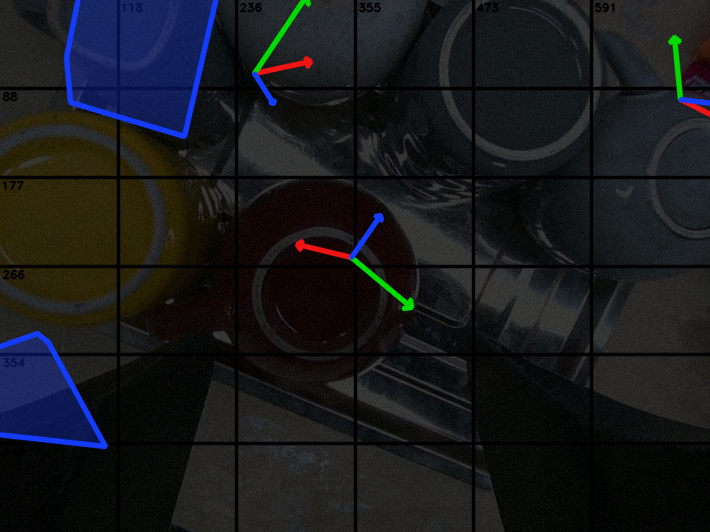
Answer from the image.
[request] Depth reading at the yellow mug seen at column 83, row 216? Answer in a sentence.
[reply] The yellow mug seen at column 83, row 216 sits 15.9 cm from the camera.
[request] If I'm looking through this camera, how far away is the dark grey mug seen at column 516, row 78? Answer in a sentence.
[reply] The z-distance from the camera to the dark grey mug seen at column 516, row 78 is 17.4 cm.
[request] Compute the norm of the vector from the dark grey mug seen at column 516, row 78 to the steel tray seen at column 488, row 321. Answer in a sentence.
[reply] distance from the dark grey mug seen at column 516, row 78 to the steel tray seen at column 488, row 321 is roughly 15.1 cm
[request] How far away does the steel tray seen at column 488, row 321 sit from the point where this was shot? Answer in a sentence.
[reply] The camera is separated from the steel tray seen at column 488, row 321 by 27.5 cm.
